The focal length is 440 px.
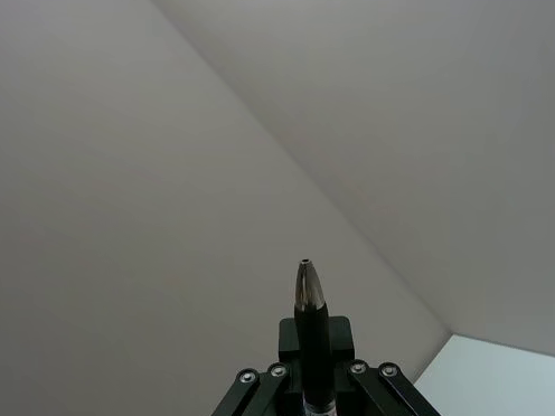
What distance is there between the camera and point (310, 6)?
0.46m

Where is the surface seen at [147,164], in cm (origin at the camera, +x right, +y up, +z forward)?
(-21.5, 7.2, 74.4)

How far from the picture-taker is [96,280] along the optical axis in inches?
27.64

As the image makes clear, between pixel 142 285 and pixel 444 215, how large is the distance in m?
0.47

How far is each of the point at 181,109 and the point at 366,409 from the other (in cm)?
70.4

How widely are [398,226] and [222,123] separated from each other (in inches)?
13.94

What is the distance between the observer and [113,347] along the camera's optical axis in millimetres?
697

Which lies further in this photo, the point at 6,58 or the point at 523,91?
the point at 6,58

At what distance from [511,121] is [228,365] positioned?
0.57m

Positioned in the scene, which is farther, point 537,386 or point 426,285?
point 426,285

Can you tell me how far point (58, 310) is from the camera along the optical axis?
683 millimetres

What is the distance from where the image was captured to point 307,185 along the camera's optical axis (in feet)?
2.66

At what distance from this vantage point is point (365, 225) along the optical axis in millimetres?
792

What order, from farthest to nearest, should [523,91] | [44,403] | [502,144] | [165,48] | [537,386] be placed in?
[165,48], [44,403], [537,386], [502,144], [523,91]

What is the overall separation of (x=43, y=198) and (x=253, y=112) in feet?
1.21

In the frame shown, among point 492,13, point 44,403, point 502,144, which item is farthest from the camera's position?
point 44,403

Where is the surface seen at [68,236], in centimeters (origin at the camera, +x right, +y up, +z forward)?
(-32.1, -4.4, 69.9)

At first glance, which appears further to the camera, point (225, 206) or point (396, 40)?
point (225, 206)

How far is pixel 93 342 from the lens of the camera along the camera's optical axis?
0.69 m

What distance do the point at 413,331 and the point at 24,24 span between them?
33.85 inches

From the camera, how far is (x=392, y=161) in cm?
56.3

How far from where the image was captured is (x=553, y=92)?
312mm

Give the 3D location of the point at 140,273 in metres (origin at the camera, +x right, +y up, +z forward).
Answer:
(-0.218, -0.104, 0.720)
